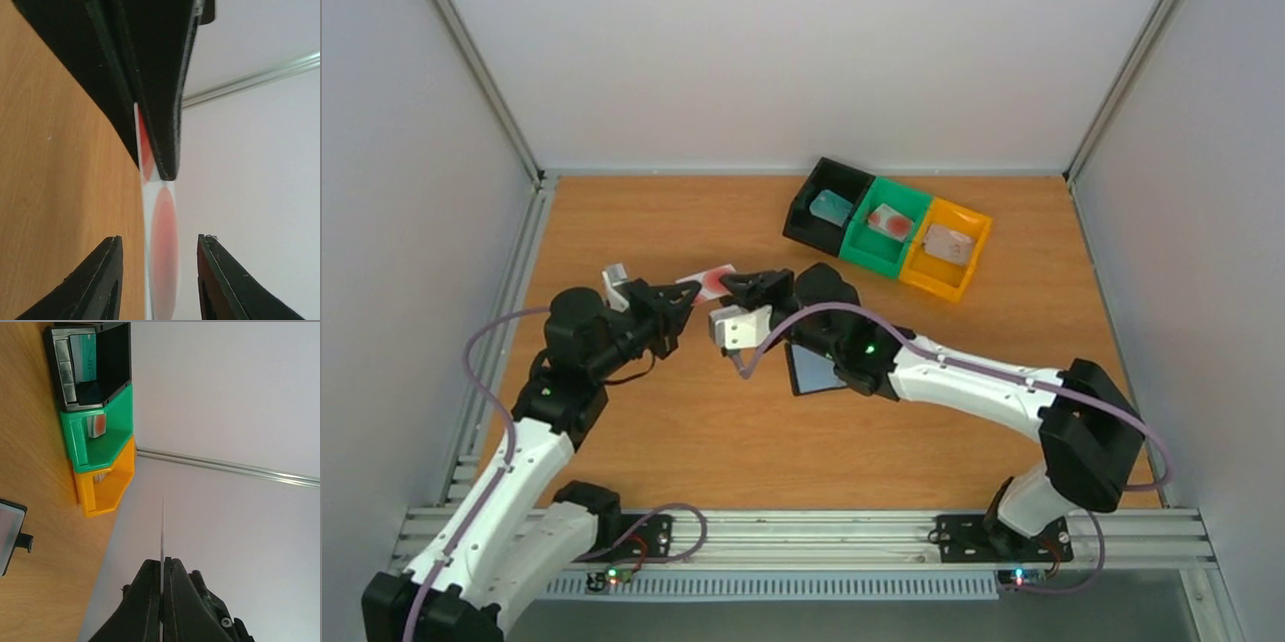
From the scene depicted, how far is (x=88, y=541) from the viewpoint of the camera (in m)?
0.670

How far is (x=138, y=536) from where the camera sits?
0.857 meters

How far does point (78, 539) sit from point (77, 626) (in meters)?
0.274

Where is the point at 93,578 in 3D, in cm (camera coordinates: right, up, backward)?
(-19.4, -28.3, -76.1)

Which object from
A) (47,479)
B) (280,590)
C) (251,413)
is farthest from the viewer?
(280,590)

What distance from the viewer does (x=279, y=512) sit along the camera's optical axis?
86.4 cm

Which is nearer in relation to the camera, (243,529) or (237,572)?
(237,572)

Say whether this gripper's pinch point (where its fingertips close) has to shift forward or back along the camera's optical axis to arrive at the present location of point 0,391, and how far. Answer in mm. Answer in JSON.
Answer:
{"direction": "forward", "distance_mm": 223}

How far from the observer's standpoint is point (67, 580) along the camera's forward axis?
592 millimetres

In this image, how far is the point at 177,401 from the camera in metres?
0.711

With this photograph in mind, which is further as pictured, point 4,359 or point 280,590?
point 280,590

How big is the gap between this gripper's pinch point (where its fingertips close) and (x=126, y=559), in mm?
767

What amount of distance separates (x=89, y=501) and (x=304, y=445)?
0.616 m

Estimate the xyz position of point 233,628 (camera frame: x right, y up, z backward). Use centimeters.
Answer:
(5.1, -10.1, -17.9)

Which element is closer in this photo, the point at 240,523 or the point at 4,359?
the point at 4,359

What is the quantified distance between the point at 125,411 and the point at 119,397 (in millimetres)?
81

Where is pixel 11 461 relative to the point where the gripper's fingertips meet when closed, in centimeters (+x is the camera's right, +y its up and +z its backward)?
(-20.7, 6.1, -26.2)

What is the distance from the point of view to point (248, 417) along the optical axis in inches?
27.58

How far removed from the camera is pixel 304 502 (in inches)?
34.35

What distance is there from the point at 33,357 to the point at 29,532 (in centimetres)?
26.8

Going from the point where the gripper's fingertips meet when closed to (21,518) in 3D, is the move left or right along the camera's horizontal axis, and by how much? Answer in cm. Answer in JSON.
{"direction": "left", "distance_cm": 20.8}

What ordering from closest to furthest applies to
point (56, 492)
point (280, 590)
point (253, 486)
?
point (56, 492), point (280, 590), point (253, 486)

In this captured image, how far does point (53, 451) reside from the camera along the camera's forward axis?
45.0 cm

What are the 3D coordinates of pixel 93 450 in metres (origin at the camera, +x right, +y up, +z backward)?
(-0.137, 0.065, -0.533)

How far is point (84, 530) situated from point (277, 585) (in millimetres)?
576

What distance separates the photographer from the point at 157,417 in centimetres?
79.4

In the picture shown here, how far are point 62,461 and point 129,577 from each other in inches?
18.47
